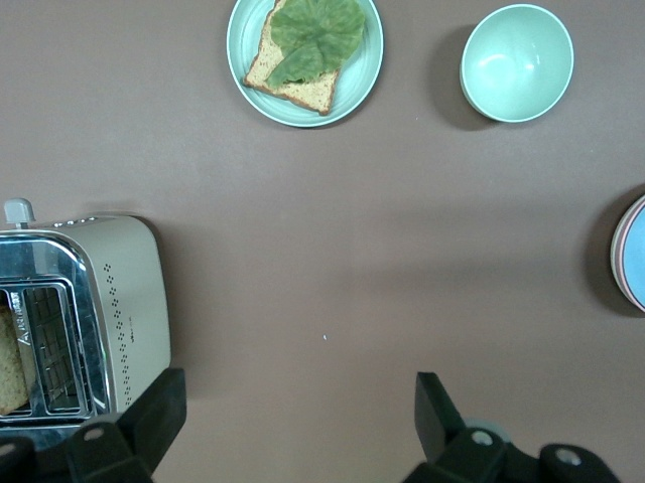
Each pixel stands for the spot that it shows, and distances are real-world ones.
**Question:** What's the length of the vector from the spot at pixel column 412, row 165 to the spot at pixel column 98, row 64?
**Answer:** 44.3 centimeters.

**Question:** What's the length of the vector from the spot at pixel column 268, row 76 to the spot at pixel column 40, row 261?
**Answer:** 32.5 centimeters.

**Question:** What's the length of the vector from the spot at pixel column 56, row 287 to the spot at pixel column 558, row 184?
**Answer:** 62.4 centimeters.

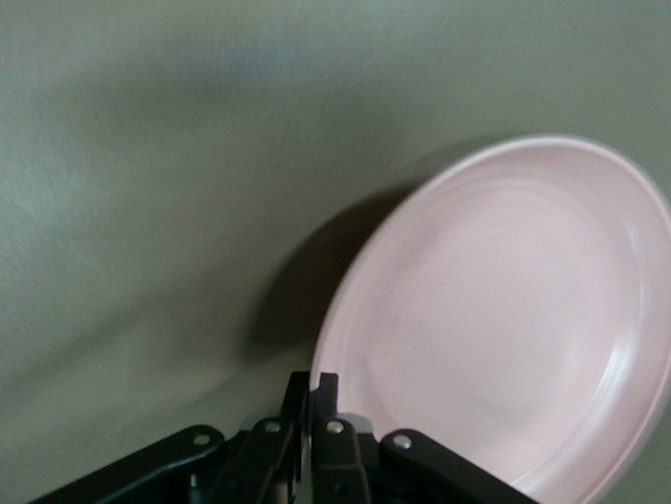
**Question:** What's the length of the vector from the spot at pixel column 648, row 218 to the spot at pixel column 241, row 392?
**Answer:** 19.6 centimeters.

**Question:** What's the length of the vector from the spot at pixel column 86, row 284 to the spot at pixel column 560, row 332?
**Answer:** 21.9 centimeters.

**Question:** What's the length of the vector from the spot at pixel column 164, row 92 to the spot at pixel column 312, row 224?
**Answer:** 7.3 centimeters.

